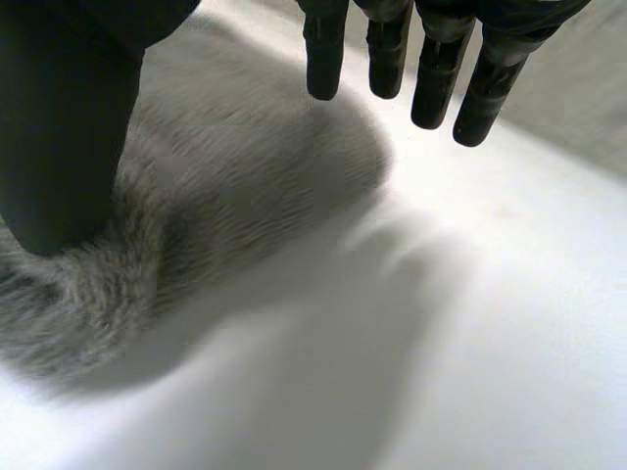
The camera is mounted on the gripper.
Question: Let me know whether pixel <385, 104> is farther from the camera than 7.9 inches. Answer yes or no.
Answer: yes

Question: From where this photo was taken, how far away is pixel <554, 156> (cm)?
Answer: Its depth is about 51.2 centimetres.

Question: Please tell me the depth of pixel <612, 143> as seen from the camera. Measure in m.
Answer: Its depth is about 0.506 metres.

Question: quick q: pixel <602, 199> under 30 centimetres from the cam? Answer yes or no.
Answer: no

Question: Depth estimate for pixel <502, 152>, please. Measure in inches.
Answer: Looks like 18.5 inches.

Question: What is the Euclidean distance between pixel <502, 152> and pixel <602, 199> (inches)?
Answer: Around 4.9 inches, point to point.

